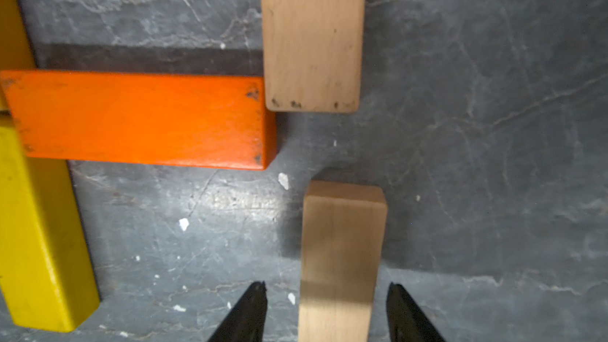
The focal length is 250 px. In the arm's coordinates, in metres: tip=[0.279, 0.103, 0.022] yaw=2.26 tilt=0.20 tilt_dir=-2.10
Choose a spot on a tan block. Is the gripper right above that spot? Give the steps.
Tan block: pixel (341, 257)
Going straight down, the gripper lands at: (331, 294)
Offset right in the image ≈ 0.003 m
Offset up in the image ≈ 0.017 m
Image right, in the arm's axes = (cos(yaw), sin(yaw)) = (cos(2.26), sin(2.26)) = (-0.636, 0.772)
Image up, in the arm's axes = (-sin(yaw), cos(yaw)) = (-0.772, -0.636)
Move = offset right · image right + offset up · image up = 0.003 · (-0.636, 0.772) + 0.017 · (-0.772, -0.636) = (-0.015, -0.008) m
New position = tip + move = (0.279, 0.103) + (-0.015, -0.008) = (0.264, 0.095) m
Length of the move = √((-0.015)² + (-0.008)²) = 0.017 m
Lined up (within 0.02 m)? 0.017 < 0.02, so yes
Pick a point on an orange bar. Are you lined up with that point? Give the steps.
Orange bar: pixel (140, 120)
Going straight down, the gripper lands at: (331, 294)
Offset right in the image ≈ -0.066 m
Offset up in the image ≈ 0.062 m
Image right, in the arm's axes = (cos(yaw), sin(yaw)) = (cos(2.26), sin(2.26)) = (-0.636, 0.772)
Image up, in the arm's axes = (-sin(yaw), cos(yaw)) = (-0.772, -0.636)
Move = offset right · image right + offset up · image up = -0.066 · (-0.636, 0.772) + 0.062 · (-0.772, -0.636) = (-0.006, -0.090) m
New position = tip + move = (0.279, 0.103) + (-0.006, -0.090) = (0.273, 0.013) m
Length of the move = √((-0.006)² + (-0.090)²) = 0.090 m
Lined up (within 0.02 m)? 0.090 ≥ 0.02, so no
